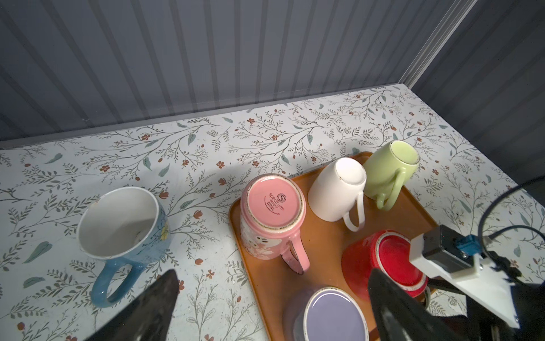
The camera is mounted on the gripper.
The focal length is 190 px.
To line up the gripper with the blue mug at (123, 224), which way, right or left, should the blue mug at (123, 224) be moved in the camera's view?
[1] left
[2] right
2
For someone looking through this camera's viewfinder, is the blue mug at (123, 224) on their right or left?
[1] left
[2] right
1
